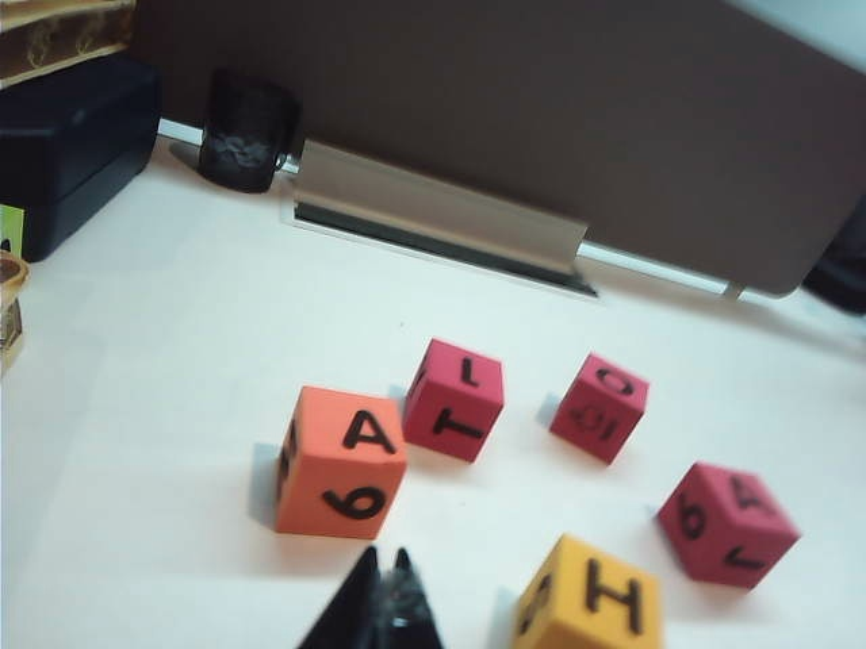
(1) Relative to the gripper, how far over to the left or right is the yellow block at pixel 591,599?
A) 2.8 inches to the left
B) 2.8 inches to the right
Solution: B
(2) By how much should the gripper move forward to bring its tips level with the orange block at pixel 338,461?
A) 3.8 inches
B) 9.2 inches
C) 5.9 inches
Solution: C
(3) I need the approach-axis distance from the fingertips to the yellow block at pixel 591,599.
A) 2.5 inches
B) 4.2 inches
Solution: B
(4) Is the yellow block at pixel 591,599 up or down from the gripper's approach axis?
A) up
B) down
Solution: B
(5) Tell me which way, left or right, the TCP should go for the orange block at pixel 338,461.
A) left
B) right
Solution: A
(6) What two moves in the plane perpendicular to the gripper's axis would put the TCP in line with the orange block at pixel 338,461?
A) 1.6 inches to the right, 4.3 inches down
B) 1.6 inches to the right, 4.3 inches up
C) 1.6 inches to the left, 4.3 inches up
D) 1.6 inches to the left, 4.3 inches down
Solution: D
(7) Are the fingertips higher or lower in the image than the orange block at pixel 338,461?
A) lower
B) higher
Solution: A
